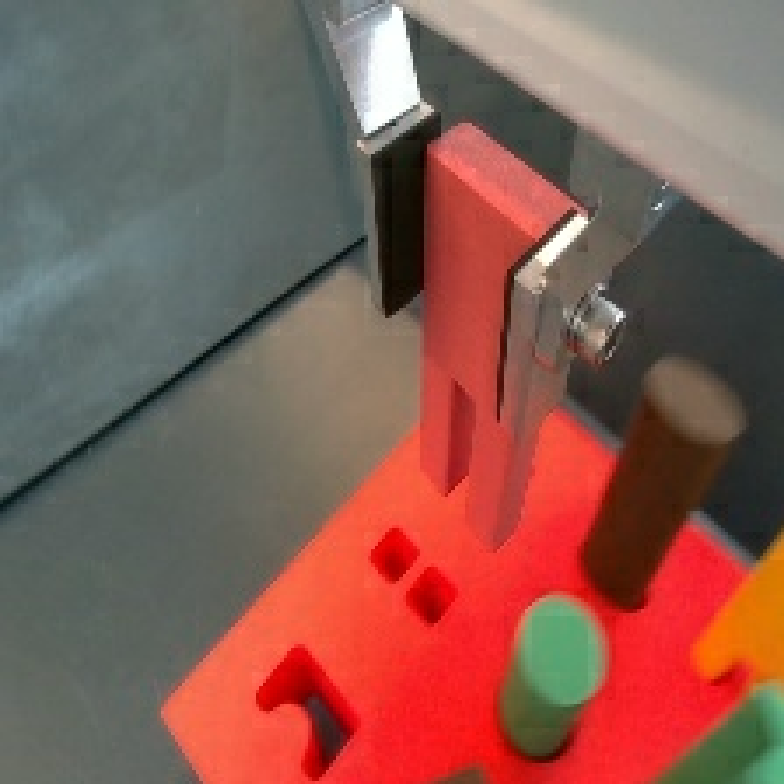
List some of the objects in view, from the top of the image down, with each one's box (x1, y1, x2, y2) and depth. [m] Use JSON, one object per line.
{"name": "brown cylinder", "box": [581, 357, 746, 609], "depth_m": 0.193}
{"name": "green cylinder", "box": [497, 595, 609, 760], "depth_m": 0.204}

